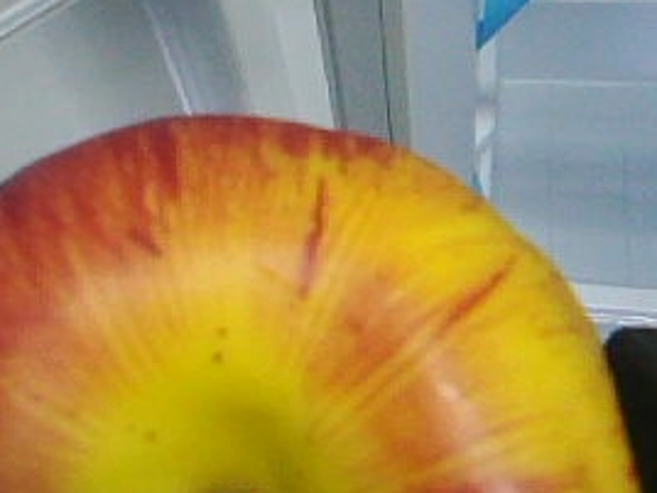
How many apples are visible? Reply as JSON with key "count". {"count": 1}
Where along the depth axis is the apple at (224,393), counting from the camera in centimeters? 9.0 centimeters
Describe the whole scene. A red and yellow apple fills much of the view, seen up close with red streaks running across its skin. Behind it are pale grey and whitish surfaces, with a patch of blue near the top right. A dark object is partly visible at the right edge.
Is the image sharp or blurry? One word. Blurry
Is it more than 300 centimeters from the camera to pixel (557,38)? nope
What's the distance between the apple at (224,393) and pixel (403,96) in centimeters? 36.7 centimeters
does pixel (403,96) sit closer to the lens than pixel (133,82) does nope
